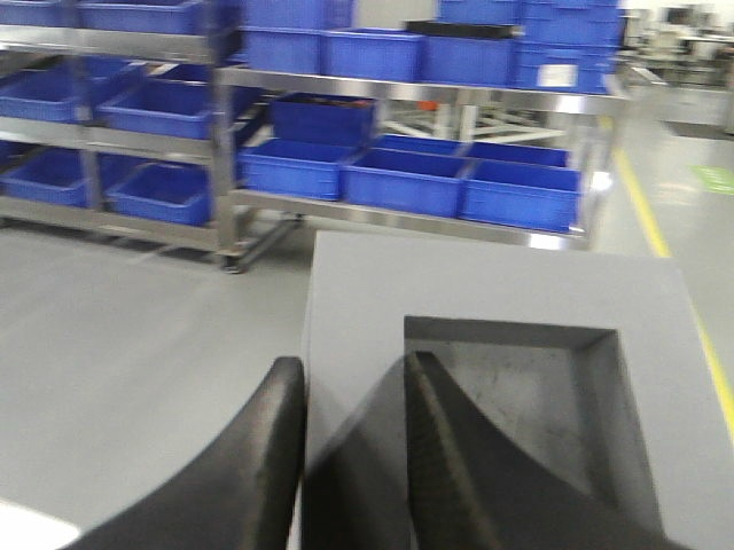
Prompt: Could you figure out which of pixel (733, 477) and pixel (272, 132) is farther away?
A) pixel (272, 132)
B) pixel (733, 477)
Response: A

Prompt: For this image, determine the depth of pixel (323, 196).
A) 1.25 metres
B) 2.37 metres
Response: B

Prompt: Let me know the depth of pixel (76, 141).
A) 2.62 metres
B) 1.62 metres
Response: A

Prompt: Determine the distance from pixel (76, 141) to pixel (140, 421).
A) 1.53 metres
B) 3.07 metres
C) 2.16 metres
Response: A

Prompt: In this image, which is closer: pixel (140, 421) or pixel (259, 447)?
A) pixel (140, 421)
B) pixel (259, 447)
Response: B

